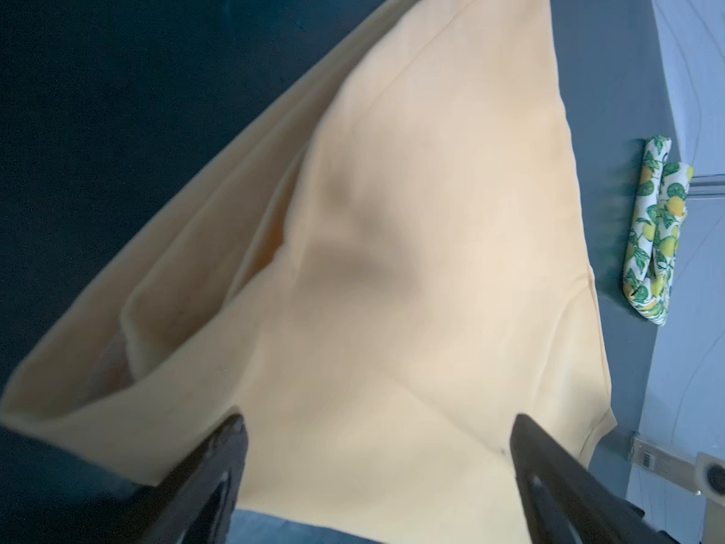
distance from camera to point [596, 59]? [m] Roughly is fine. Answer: 0.23
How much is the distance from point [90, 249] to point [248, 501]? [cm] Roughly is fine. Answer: 8
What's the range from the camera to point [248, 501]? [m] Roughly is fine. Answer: 0.10
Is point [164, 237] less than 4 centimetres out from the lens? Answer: no
